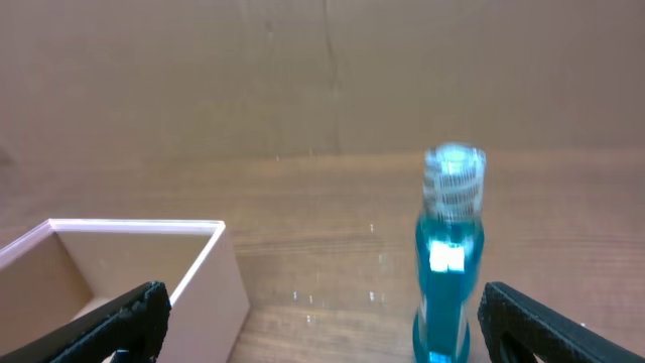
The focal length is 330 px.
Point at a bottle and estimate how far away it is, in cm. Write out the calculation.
Pixel: (448, 225)
Opposite edges: (417, 252), (481, 254)
Span in the image = sqrt((481 - 417)**2 + (254 - 252)**2) = 64 px
Real span ~ 3.5 cm
Distance = focal length * real span / span in the image = 330 * 3.5 / 64 = 18.0 cm
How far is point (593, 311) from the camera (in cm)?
27.7
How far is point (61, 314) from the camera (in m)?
0.319
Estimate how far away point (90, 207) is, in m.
0.553
